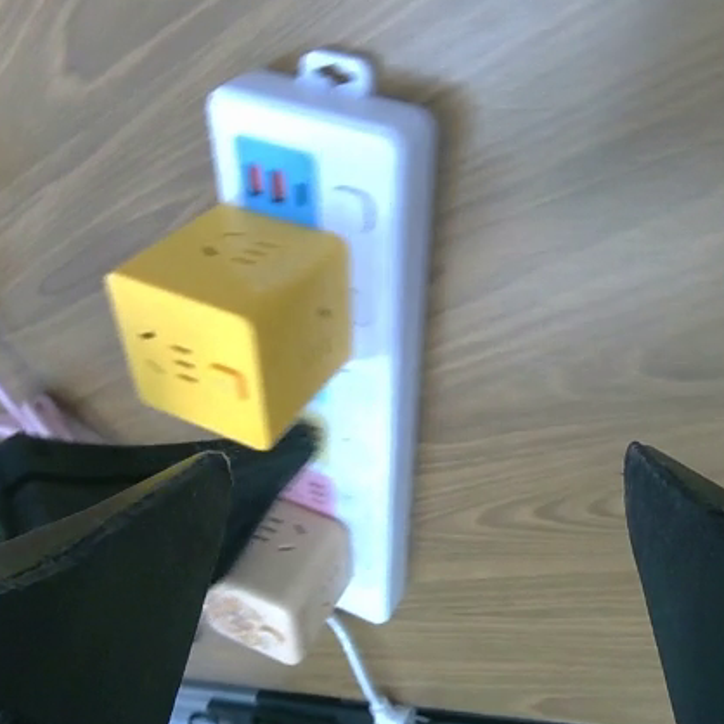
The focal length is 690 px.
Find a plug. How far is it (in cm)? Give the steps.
Position in the image: (274, 603)
Endpoints: (244, 644), (324, 516)
Size in the image = √((324 − 244)² + (644 − 516)²) = 151 px
True size ≈ 7.5 cm
Distance = focal length × true size ÷ size in the image = 690 × 7.5 ÷ 151 = 34.3 cm
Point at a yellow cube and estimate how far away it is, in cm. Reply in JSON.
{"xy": [231, 309], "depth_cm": 20.5}
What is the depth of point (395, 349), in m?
0.272
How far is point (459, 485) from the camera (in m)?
0.351
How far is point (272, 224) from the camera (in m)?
0.247
